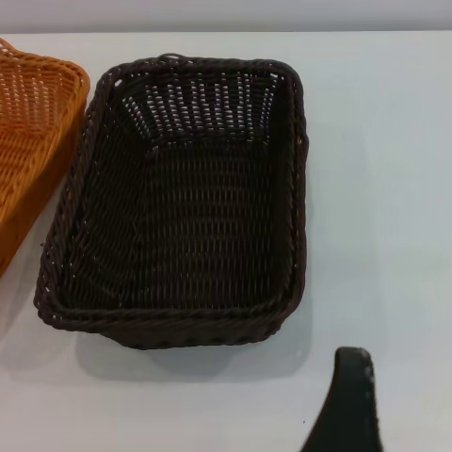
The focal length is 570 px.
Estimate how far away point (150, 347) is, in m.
0.484
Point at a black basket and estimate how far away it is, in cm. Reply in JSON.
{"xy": [169, 319], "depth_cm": 41.7}
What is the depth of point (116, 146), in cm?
56.3
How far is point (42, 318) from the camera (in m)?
0.412
